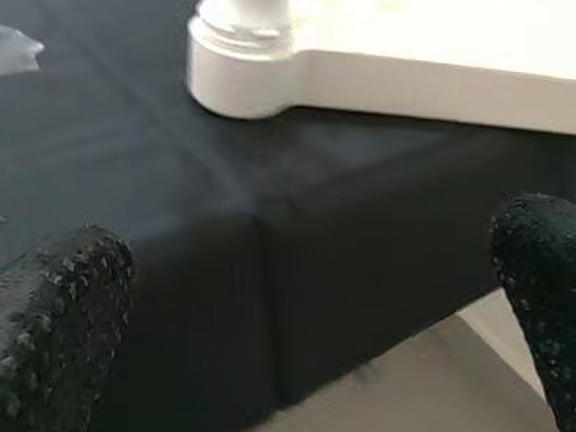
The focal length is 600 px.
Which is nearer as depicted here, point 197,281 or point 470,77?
point 197,281

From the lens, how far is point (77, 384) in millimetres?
78

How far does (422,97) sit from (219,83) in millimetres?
106

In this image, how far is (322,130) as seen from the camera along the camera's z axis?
0.292 metres

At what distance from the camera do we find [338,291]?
0.276m

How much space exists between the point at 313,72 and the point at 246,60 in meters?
0.041

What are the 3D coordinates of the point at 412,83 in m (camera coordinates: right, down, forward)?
(0.063, -0.068, 0.302)

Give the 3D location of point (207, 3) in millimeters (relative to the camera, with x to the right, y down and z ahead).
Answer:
(-37, -98, 268)

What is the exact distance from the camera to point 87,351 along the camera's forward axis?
8.1 centimetres

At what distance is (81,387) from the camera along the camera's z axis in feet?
0.261

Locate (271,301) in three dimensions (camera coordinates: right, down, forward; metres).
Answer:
(-0.007, 0.036, 0.254)

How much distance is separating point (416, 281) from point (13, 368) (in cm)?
26.3

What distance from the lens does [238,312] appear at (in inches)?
9.66

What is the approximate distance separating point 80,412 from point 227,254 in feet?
0.513

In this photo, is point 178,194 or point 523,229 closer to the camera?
point 523,229

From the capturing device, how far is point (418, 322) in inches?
12.61

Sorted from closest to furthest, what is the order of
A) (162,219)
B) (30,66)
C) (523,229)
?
(523,229)
(162,219)
(30,66)

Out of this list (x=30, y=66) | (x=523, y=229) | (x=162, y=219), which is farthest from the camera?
(x=30, y=66)

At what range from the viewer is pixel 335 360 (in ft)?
0.959

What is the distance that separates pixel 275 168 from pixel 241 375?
0.091m

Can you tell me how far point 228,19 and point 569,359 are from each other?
0.730 ft

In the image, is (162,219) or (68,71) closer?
(162,219)

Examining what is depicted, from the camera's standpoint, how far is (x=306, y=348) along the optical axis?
0.277 m
